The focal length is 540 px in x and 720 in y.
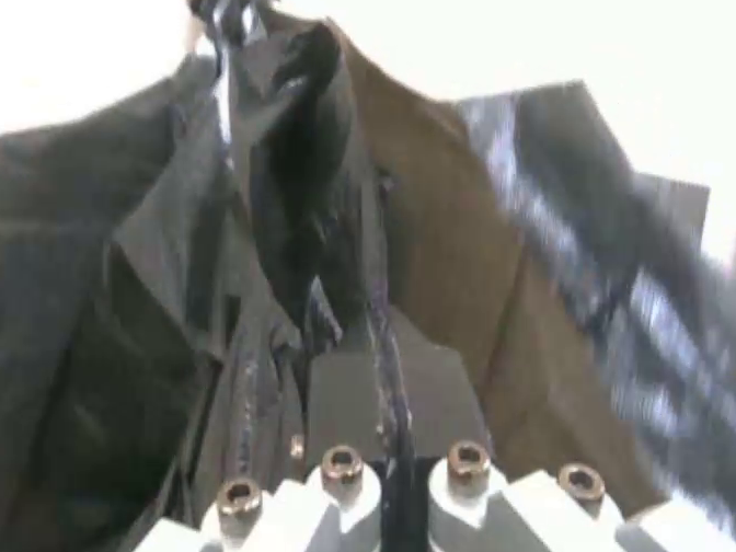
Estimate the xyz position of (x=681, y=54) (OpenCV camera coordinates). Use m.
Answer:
(0.359, -0.191, 0.633)

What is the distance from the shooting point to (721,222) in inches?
28.96

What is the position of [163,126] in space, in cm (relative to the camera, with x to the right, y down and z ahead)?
(-11.2, -6.1, 28.5)

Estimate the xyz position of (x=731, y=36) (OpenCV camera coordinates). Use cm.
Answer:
(44.2, -21.9, 67.7)

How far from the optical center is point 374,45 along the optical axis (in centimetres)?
42.9

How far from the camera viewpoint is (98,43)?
13.03 inches

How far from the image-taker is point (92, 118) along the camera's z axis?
0.884 ft

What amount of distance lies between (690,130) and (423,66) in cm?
40.0

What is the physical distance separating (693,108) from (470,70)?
35.0 centimetres

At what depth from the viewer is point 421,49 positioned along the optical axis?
17.81 inches

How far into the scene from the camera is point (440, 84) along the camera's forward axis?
18.39 inches

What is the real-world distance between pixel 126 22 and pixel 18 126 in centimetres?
8.3

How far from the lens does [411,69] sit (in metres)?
0.450

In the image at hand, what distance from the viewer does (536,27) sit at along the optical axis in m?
0.514

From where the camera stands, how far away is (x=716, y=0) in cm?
65.1
